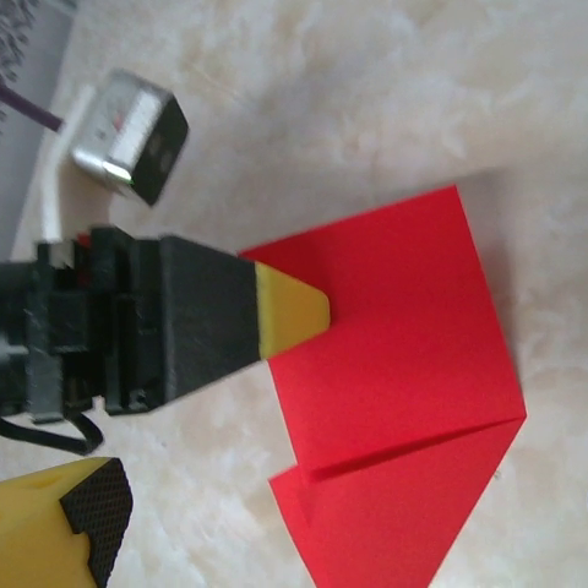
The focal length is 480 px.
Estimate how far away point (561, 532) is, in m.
0.174
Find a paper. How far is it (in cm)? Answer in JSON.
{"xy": [401, 401], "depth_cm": 19.9}
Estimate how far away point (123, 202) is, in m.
0.453
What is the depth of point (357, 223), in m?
0.209
